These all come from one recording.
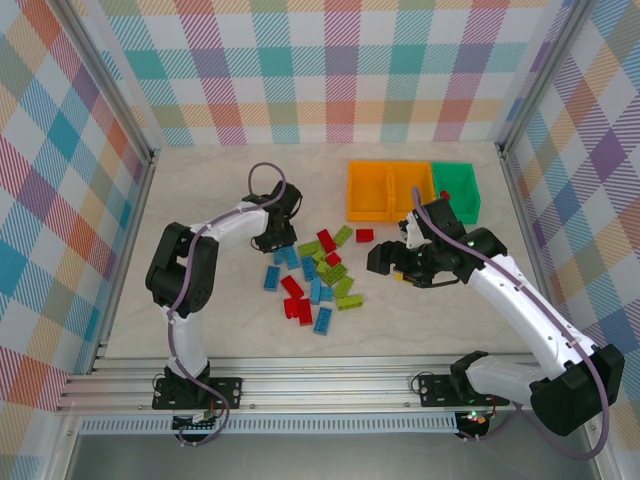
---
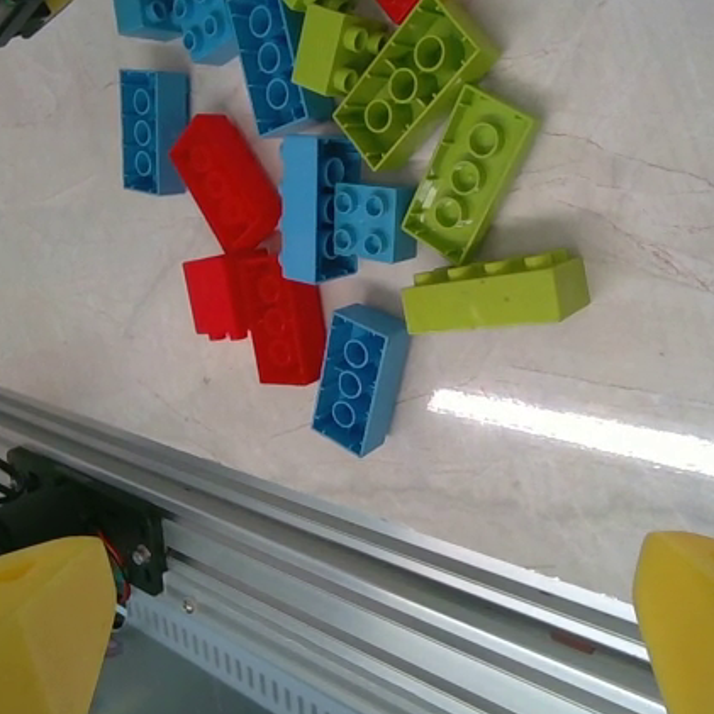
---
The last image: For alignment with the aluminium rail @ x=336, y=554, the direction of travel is left.
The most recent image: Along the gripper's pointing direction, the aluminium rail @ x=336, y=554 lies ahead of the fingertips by 21.0 cm.
